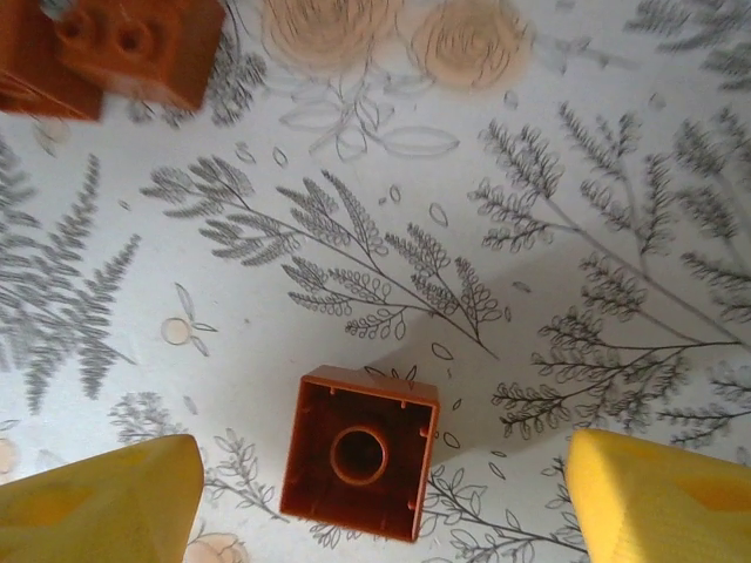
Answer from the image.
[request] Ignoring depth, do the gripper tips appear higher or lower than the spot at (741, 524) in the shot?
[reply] higher
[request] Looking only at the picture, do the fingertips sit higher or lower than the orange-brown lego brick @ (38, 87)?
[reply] lower
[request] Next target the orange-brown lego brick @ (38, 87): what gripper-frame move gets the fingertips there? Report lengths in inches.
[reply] 3.4 inches left / 2.7 inches up / 2.2 inches forward
